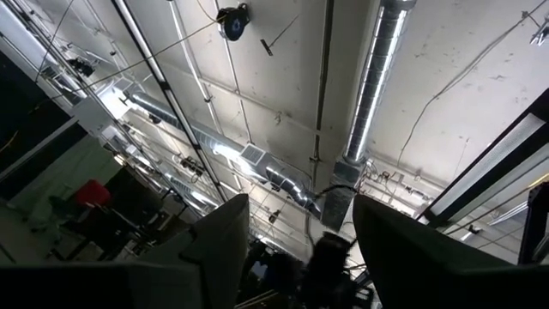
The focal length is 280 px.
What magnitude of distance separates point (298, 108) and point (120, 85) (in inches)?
123.89

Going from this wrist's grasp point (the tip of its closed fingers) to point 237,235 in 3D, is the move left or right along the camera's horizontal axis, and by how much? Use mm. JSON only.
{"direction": "left", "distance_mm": 22}

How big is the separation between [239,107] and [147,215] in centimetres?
253.6

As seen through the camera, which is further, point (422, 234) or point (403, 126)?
point (403, 126)

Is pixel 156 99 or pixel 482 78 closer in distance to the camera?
pixel 482 78

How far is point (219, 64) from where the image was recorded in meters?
3.00

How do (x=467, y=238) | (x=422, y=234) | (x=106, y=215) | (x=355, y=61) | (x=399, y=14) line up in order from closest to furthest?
(x=422, y=234), (x=399, y=14), (x=355, y=61), (x=467, y=238), (x=106, y=215)

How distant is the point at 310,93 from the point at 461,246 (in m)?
2.65

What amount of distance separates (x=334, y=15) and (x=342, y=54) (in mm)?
300

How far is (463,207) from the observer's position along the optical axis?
1.82 meters

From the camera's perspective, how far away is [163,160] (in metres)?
5.54

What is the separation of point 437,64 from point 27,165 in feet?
16.75

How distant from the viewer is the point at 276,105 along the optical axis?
3019 millimetres

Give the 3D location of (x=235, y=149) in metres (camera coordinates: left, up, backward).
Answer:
(0.602, 0.107, -4.039)

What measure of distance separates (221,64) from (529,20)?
8.078 ft

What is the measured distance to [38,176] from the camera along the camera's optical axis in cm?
402.6

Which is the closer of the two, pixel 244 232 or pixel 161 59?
pixel 244 232

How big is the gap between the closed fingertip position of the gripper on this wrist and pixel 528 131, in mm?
1581

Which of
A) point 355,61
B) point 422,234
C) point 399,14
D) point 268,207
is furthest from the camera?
point 268,207

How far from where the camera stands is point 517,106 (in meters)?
1.75

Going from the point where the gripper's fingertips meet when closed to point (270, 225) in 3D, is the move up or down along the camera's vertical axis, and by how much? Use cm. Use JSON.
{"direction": "down", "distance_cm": 130.1}

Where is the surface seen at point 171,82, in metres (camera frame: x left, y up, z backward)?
(1.419, 1.004, -3.744)

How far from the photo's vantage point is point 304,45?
7.487 ft

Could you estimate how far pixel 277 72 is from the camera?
104.69 inches

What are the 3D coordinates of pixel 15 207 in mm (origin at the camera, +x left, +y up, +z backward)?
(3628, -694, -3810)

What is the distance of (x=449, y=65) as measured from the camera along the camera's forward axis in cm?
178.5

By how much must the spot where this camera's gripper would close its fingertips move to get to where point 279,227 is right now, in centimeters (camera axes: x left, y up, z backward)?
(-3.3, -133.5, -528.5)
